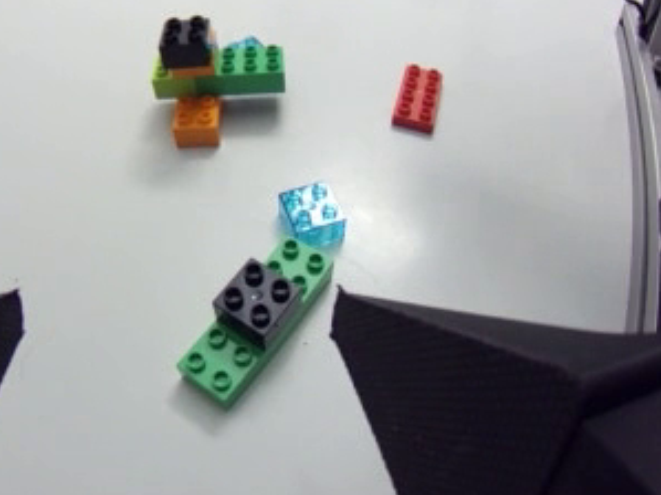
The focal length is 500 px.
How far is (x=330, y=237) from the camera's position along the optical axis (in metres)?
0.297

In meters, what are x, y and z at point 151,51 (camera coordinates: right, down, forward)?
(-0.154, -0.173, 0.400)

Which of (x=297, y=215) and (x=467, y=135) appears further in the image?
(x=467, y=135)

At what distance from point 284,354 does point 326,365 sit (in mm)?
23

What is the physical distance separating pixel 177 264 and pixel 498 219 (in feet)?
0.669

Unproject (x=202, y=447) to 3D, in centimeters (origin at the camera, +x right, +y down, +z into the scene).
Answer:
(-5.7, 10.1, 23.1)

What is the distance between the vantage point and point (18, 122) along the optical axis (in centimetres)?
34.6

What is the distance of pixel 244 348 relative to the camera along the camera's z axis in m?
0.238

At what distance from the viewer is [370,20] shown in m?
0.433

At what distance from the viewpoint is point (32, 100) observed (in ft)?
1.189

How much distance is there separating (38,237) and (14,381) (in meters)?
0.102

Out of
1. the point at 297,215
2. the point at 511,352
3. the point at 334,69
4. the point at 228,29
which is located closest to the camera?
the point at 511,352

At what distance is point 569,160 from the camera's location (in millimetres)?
347

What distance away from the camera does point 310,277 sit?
0.873 ft

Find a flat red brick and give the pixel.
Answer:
[418, 96]

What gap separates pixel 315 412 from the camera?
0.246 m

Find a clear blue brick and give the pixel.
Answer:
(312, 213)

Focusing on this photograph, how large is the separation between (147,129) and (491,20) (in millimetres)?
345

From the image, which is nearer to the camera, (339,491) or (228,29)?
(339,491)
